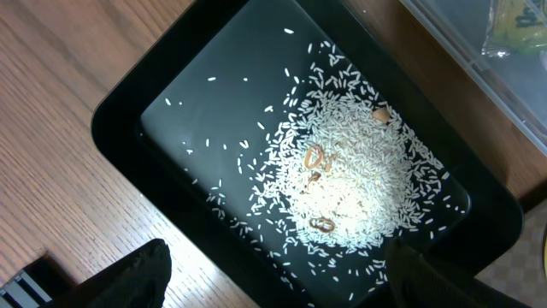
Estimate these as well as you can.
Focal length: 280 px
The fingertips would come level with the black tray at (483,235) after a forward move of 9.3cm.
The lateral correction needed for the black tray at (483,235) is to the right.
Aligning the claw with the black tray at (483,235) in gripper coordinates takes 16.2cm to the right and 7.8cm down.
